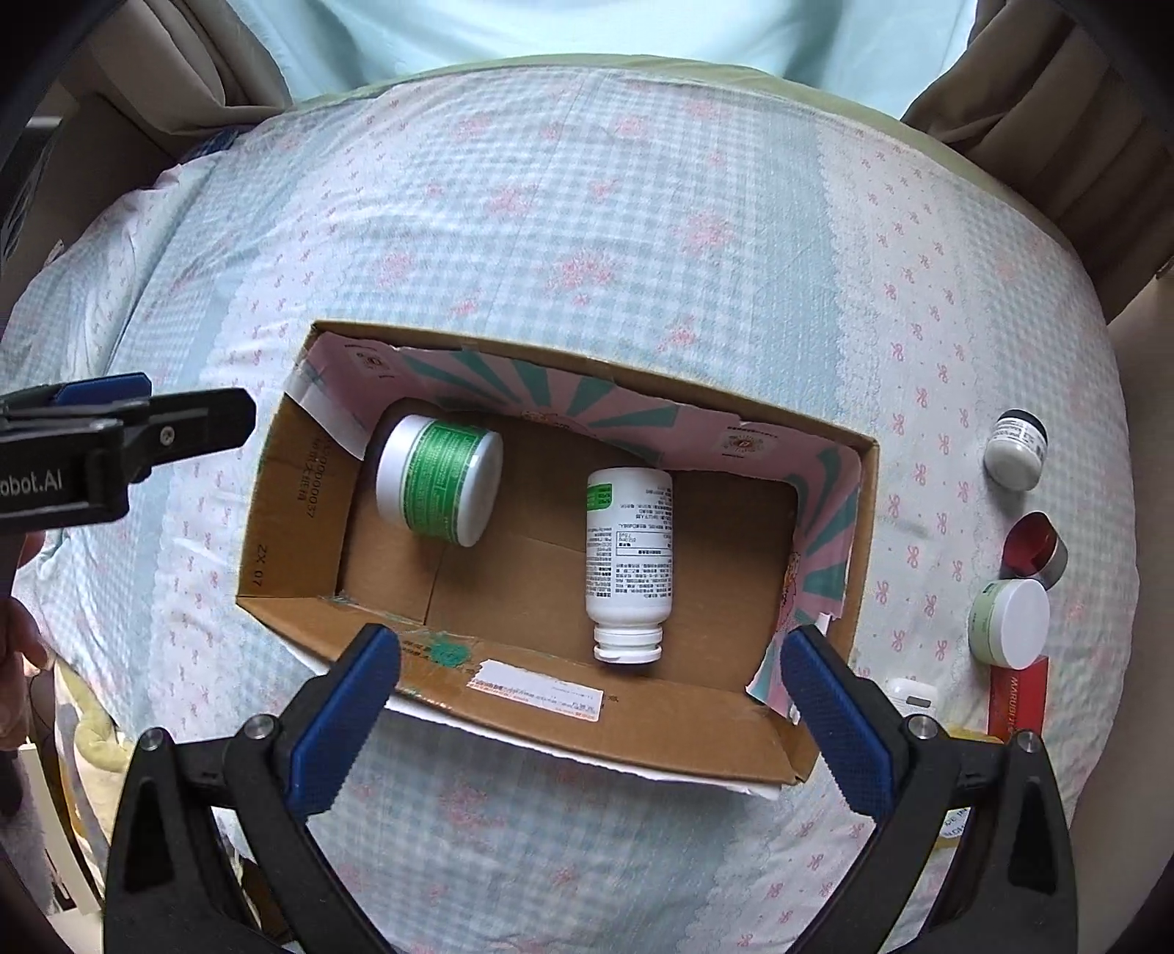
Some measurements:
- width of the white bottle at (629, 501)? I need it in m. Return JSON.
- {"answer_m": 0.047}
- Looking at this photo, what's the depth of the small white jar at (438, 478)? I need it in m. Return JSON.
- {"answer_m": 0.227}
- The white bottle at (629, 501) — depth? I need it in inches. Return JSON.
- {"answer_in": 9.4}
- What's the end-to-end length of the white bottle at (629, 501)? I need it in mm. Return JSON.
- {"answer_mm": 107}
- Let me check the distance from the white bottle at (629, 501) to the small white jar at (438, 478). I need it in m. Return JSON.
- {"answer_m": 0.102}
